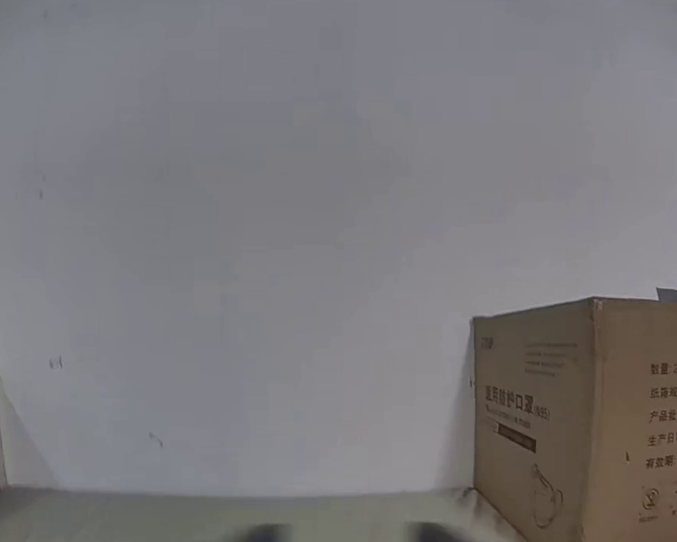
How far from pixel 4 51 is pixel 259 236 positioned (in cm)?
140.7

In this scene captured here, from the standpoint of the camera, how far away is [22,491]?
1.011 m

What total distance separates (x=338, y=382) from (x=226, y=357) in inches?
12.73

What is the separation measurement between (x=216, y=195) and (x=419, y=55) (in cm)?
81.4

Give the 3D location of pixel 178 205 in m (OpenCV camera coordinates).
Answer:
(-0.471, -0.206, 1.253)

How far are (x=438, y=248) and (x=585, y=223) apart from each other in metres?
0.536

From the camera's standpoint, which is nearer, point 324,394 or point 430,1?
point 324,394

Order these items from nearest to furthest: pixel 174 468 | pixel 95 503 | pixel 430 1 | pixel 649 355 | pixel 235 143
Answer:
pixel 649 355 < pixel 95 503 < pixel 174 468 < pixel 235 143 < pixel 430 1

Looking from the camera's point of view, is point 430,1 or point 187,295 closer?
point 187,295

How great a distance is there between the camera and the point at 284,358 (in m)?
1.193

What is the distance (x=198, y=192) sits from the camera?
49.71 inches

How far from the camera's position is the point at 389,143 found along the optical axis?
1.320 m

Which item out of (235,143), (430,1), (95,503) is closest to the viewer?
(95,503)

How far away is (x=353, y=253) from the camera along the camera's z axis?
4.116ft

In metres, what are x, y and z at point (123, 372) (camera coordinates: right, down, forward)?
(-0.629, 0.276, 1.160)

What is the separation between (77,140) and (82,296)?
52.9 cm

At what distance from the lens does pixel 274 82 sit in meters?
1.338

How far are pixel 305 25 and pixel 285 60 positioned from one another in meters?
0.166

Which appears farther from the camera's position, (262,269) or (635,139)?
(635,139)

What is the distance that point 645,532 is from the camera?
56.1cm

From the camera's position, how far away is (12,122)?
1281 mm

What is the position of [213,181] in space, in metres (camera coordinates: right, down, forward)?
(-0.368, -0.275, 1.271)

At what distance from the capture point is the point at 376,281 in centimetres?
124.5
